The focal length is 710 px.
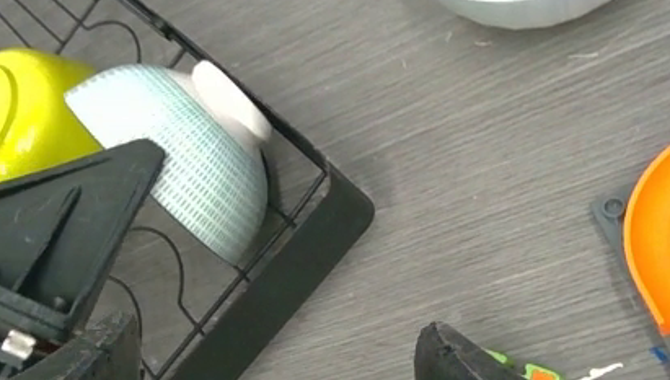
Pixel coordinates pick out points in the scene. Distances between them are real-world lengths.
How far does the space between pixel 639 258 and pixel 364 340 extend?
0.128 meters

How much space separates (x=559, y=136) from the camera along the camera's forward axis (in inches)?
12.88

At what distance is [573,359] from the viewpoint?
29.5cm

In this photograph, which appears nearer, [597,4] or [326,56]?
[597,4]

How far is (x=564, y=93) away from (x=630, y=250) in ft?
0.300

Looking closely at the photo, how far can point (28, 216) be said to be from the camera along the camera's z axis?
0.841 ft

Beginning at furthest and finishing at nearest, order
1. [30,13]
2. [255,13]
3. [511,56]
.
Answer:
[30,13]
[255,13]
[511,56]

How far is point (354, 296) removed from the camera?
0.344 metres

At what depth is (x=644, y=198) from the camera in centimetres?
27.6

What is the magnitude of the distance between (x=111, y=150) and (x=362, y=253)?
0.135 m

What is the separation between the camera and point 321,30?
400 millimetres

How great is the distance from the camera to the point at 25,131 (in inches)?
14.65

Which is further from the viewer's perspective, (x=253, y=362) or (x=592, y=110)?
(x=253, y=362)

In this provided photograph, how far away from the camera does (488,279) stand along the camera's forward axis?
0.320m

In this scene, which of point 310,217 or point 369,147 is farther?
point 369,147

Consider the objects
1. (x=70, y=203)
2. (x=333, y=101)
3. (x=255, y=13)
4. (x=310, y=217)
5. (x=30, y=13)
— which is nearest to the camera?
(x=70, y=203)

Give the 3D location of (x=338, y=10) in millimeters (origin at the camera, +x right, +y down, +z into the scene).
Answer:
(1, -98, 399)

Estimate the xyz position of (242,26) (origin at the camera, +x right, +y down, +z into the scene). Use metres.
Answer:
(-0.056, -0.096, 0.424)

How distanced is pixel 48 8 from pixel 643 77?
1.219 feet

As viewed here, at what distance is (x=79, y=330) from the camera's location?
9.85 inches

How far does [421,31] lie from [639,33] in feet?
0.336

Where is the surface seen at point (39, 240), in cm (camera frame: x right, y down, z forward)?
(-11.0, 1.9, 25.5)

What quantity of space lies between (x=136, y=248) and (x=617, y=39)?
10.72 inches
